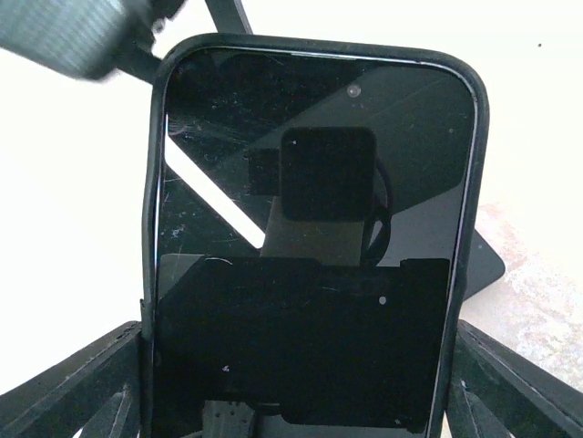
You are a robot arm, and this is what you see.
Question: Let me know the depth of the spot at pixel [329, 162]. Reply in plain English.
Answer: Its depth is about 7.9 cm.

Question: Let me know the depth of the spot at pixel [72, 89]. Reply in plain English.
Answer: Its depth is about 38.1 cm.

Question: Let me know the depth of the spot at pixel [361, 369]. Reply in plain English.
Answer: Its depth is about 8.4 cm.

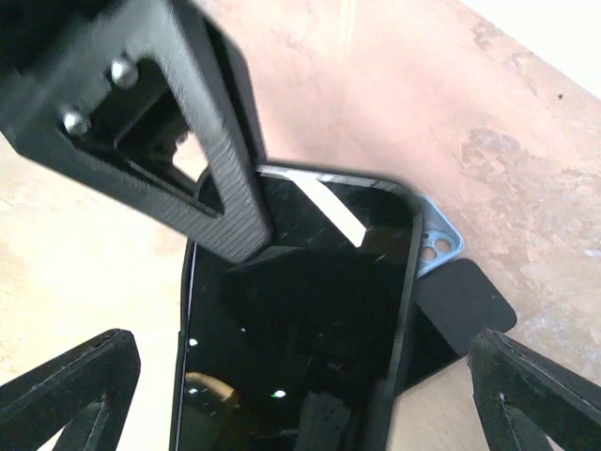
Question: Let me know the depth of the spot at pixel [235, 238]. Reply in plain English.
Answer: Its depth is about 11.1 cm.

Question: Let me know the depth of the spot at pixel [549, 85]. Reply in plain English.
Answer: Its depth is about 47.0 cm.

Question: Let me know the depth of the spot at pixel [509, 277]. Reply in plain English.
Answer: Its depth is about 33.6 cm.

